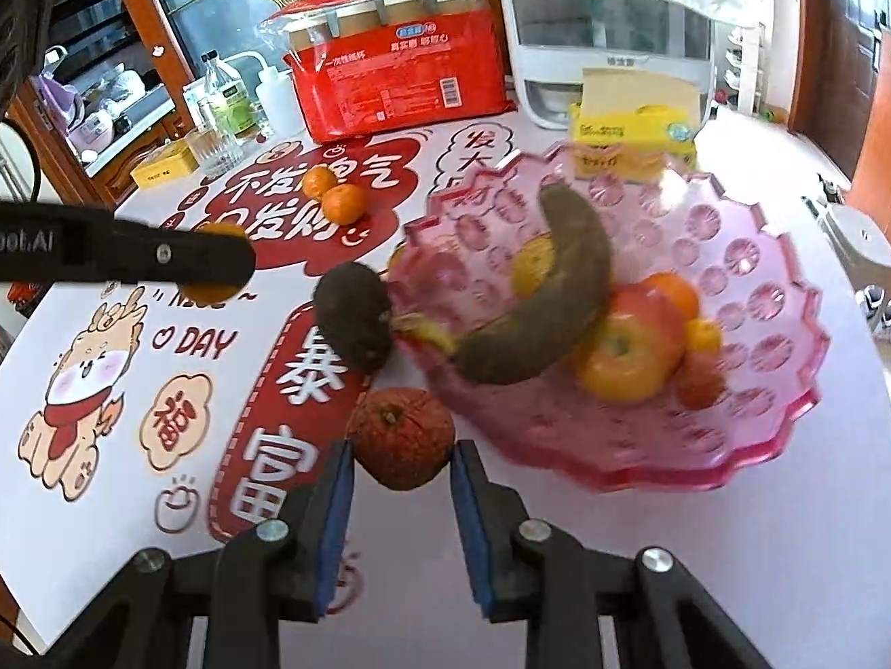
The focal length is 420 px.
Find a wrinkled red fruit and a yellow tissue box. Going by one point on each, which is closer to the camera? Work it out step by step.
Wrinkled red fruit: pixel (401, 432), depth ≈ 11.2 cm
Yellow tissue box: pixel (171, 162), depth ≈ 66.5 cm
Comparison: 11.2 < 66.5
Answer: wrinkled red fruit
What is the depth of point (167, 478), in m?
0.275
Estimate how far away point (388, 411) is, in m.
0.115
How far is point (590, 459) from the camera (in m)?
0.155
